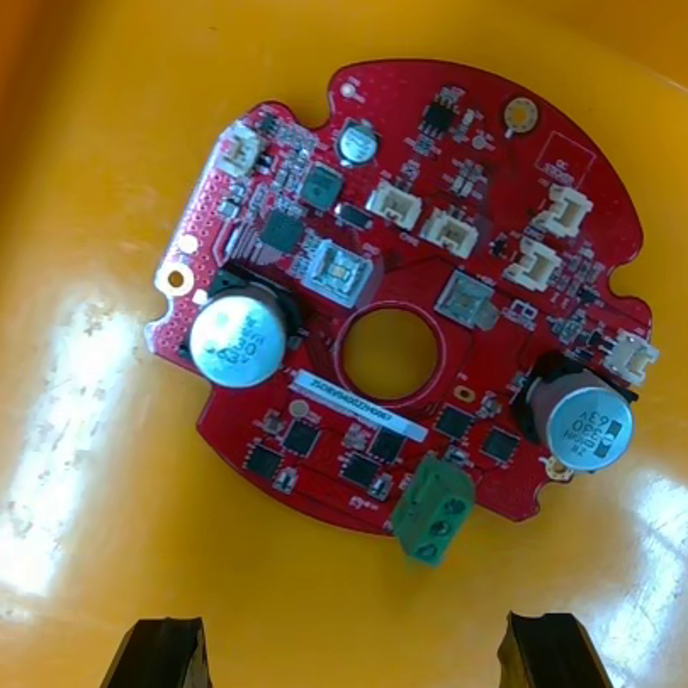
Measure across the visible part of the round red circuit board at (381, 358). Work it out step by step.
True span ≈ 9.1 cm
Edge pixels: (309, 515), (510, 82)
Apparent span = sqrt((510 - 309)^2 + (515 - 82)^2) = 477 px
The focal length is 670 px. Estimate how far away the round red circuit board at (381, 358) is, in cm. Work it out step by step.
Depth = focal length * true span / apparent span = 670 * 9.1 / 477 = 12.8 cm
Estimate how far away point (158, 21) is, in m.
0.125
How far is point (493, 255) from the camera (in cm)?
12.3
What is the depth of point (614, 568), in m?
0.146
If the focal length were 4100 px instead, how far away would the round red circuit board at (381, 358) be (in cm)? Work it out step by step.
Depth = focal length * true span / apparent span = 4100 * 9.1 / 477 = 78.2 cm
